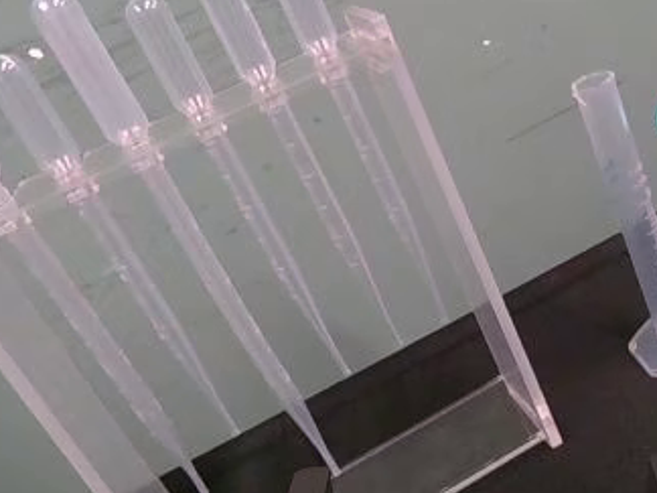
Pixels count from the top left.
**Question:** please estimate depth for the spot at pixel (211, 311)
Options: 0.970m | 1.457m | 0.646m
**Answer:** 0.646m

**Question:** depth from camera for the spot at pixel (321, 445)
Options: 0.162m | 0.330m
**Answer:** 0.330m

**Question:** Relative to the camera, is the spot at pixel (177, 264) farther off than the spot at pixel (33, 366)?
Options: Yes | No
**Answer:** Yes

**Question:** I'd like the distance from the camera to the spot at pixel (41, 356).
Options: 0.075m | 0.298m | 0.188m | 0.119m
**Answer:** 0.298m

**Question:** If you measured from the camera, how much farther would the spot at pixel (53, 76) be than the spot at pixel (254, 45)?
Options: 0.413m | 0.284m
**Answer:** 0.284m

